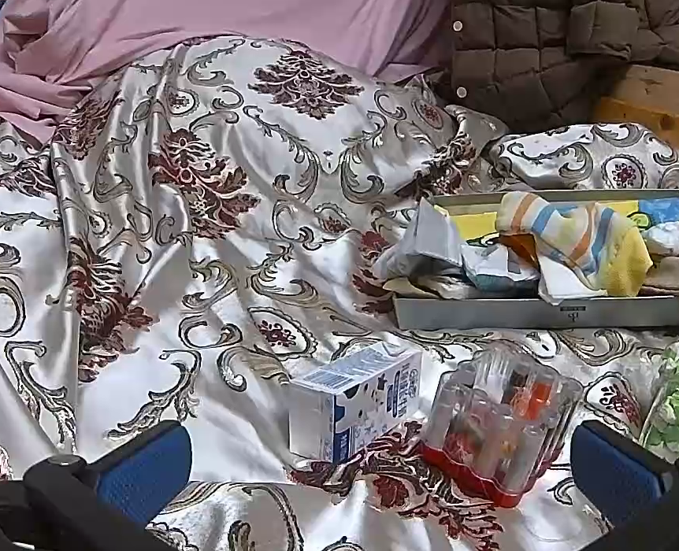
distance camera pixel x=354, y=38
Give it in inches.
Roughly 56.7 in.
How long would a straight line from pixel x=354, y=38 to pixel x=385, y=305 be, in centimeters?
Roughly 105.9 cm.
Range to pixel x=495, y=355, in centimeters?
Roughly 38.2 cm.
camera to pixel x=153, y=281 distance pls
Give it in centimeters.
Roughly 51.5 cm.
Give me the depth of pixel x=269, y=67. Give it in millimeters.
Roughly 913 mm.
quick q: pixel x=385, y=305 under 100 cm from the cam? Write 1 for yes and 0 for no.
1
